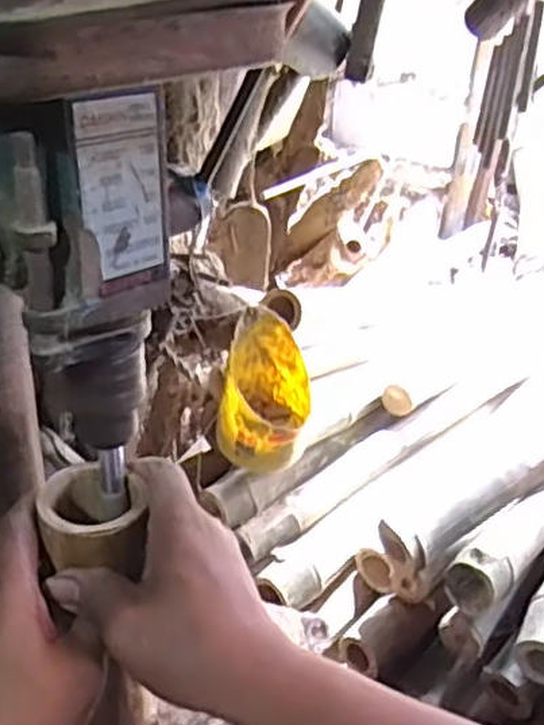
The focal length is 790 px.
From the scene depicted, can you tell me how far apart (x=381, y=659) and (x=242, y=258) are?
471 millimetres

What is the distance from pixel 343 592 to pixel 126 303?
66.9cm

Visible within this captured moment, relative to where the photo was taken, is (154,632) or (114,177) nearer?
(114,177)

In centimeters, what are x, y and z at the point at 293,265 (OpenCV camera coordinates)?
(4.4, -19.5, 157.3)

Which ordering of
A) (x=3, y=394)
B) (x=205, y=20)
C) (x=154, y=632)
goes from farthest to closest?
1. (x=3, y=394)
2. (x=154, y=632)
3. (x=205, y=20)

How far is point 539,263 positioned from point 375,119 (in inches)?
23.95

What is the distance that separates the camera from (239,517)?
3.071 feet

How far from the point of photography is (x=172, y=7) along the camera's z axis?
0.920 ft

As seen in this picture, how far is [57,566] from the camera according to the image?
0.42 meters

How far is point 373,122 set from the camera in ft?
7.07

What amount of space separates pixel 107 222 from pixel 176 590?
17.3 centimetres

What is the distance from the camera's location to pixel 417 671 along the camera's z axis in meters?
0.88

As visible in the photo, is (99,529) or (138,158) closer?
(138,158)

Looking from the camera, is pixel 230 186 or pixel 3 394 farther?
pixel 230 186

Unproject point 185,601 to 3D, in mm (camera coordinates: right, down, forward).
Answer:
(-40, 111, 378)

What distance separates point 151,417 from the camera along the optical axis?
0.99 meters

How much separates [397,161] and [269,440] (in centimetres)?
154.4

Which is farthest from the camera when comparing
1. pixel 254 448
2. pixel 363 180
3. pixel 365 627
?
pixel 363 180

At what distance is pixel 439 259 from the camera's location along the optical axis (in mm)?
2082

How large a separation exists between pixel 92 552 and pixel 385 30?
1.96m

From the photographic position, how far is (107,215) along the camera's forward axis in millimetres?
345

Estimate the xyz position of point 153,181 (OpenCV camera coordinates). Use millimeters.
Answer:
(-53, -82, 355)

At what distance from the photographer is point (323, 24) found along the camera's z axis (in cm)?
77.6
